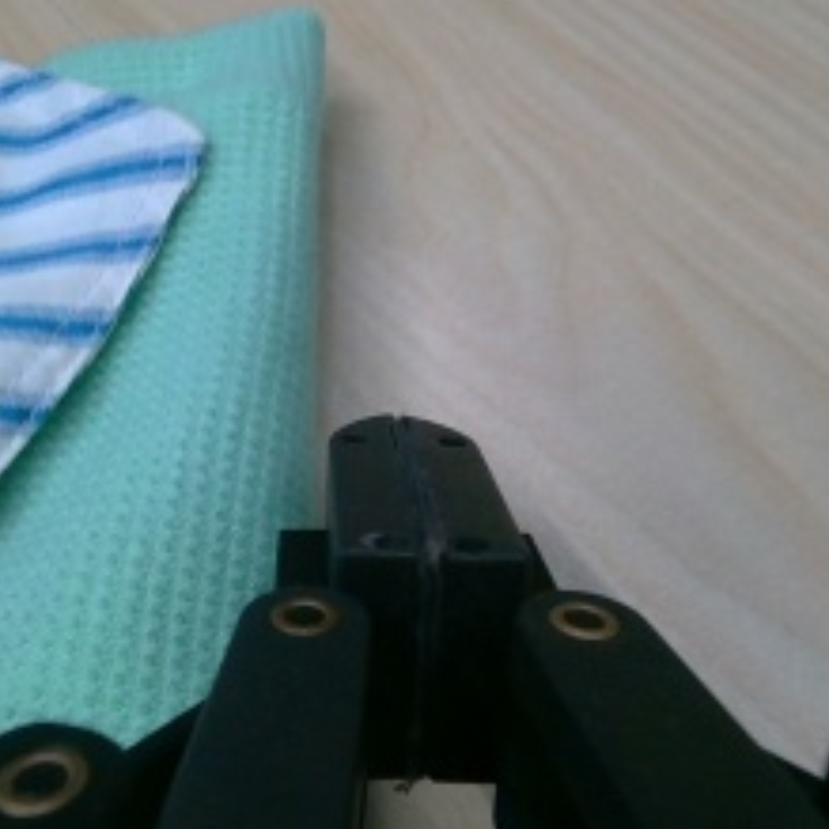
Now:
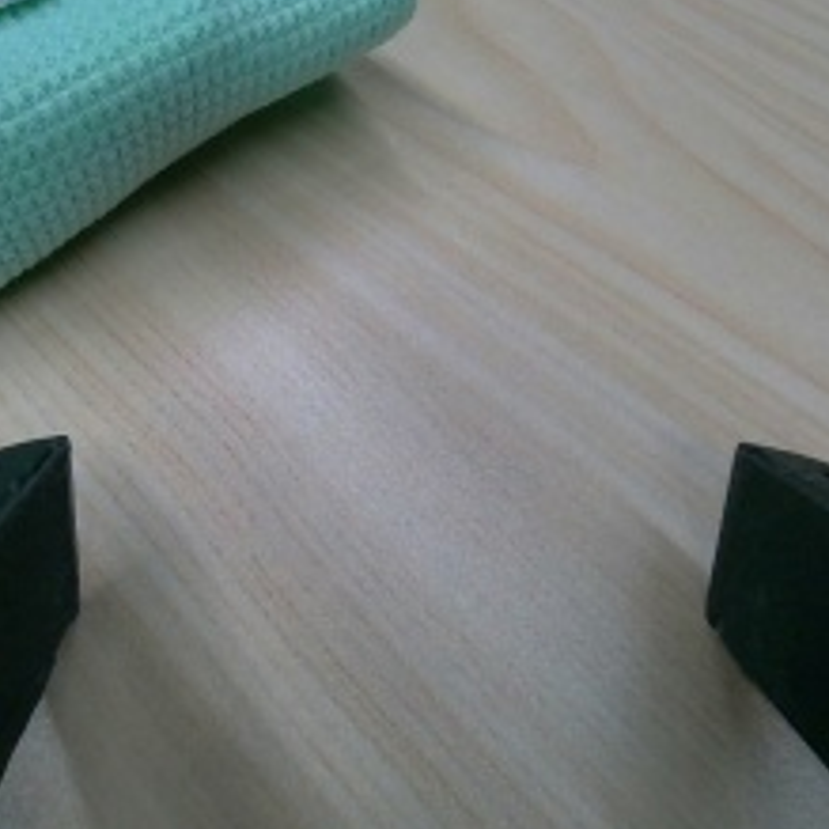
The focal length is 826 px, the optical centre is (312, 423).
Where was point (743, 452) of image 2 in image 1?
on the gripper
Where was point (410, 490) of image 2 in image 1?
out of view
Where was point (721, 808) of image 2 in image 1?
out of view
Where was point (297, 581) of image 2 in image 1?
out of view
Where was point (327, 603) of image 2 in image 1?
out of view
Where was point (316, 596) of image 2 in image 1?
out of view
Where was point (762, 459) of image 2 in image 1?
on the gripper
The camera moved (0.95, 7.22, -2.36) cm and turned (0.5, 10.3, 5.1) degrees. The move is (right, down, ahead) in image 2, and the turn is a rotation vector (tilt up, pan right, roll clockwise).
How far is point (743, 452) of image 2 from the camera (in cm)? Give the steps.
In image 1: it moves with the camera, so can't triangulate
Depth by eye ≈ 8.4 cm
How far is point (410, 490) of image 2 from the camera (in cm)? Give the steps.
In image 1: out of view, so can't triangulate
Depth by eye ≈ 11.4 cm
